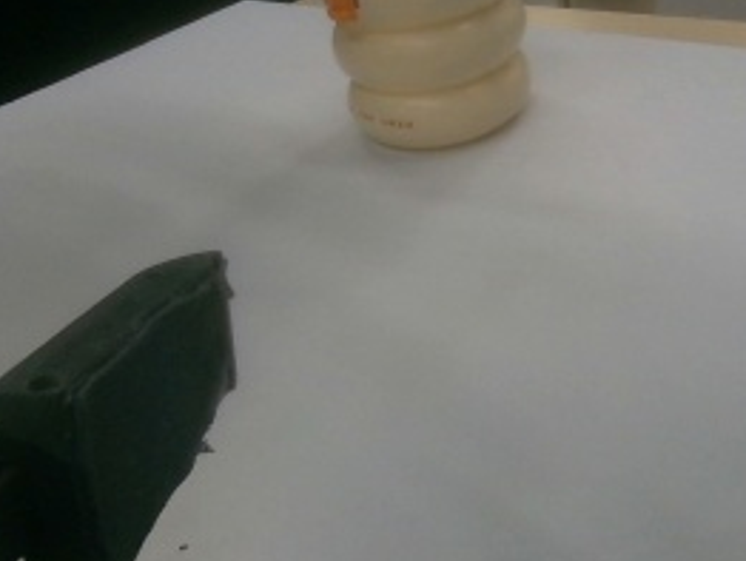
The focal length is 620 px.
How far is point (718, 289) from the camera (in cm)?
22.3
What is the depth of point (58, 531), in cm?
6.1
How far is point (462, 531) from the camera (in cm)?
16.7
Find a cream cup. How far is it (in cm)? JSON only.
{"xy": [434, 29], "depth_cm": 28.9}
